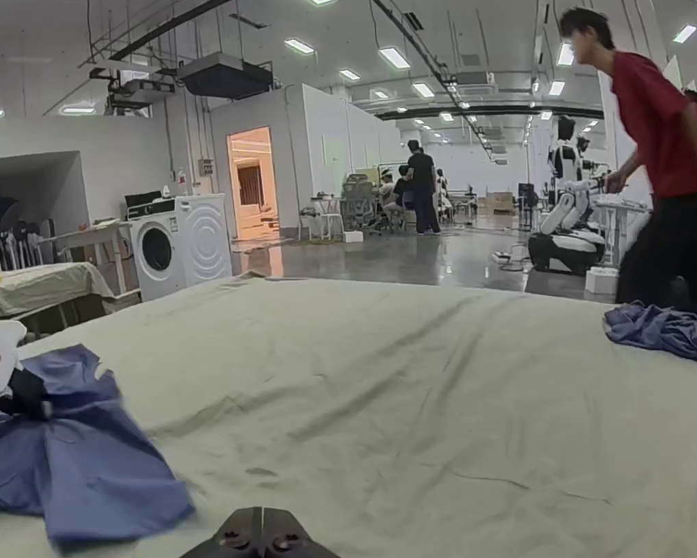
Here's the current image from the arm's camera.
- camera range gap the spot at x=175, y=98 over the spot at x=495, y=283 (centimeters): 380
- the spot at x=87, y=449 behind the spot at x=176, y=527 (depth) (centimeters): 6
- the spot at x=3, y=264-the spot at x=506, y=371 closer to camera: spot at x=506, y=371
- the spot at x=497, y=371 camera depth (centimeters): 53
- d(the spot at x=3, y=264, the spot at x=495, y=283) (centimeters): 673
- range the spot at x=506, y=371 to the spot at x=175, y=98 (centimeters): 864
